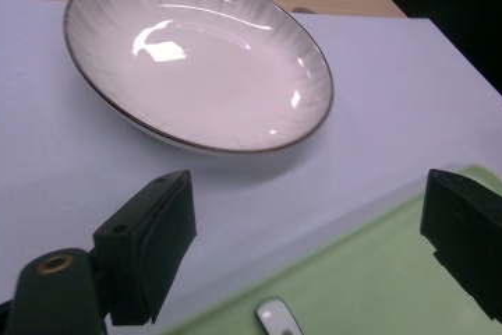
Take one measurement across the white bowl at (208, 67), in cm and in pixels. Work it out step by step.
Physical size ≈ 16.7 cm
Edge pixels: (84, 76), (331, 76)
Size in the image = 331 - 84 = 247 px
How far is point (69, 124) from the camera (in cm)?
17.3
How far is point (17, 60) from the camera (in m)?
0.18
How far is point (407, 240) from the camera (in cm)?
22.2
